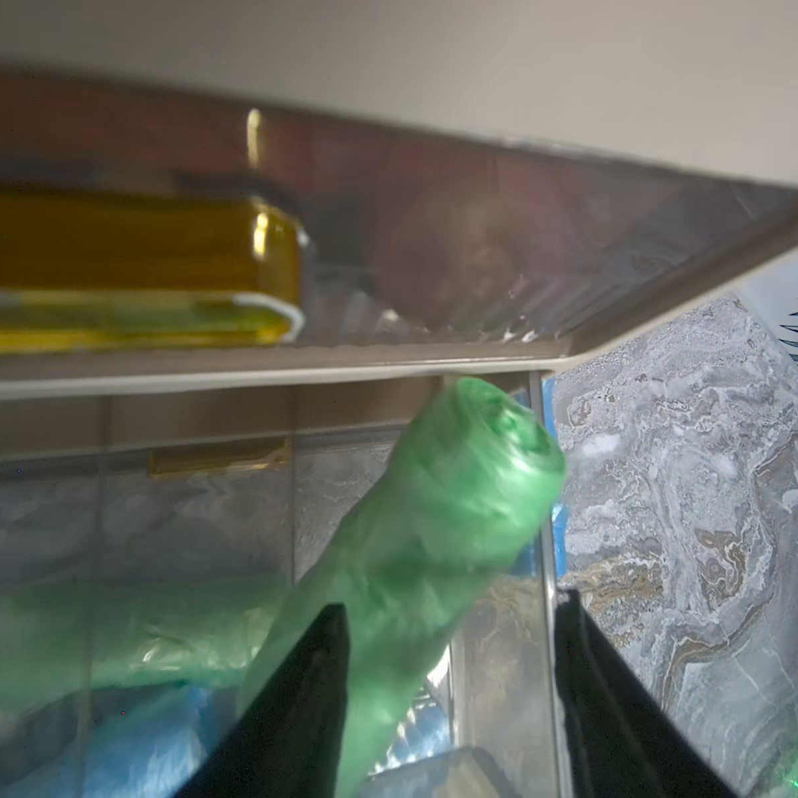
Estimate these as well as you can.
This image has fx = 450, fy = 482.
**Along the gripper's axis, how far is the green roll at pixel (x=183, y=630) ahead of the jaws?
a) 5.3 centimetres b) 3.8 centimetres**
a

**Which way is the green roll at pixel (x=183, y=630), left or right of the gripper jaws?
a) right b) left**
b

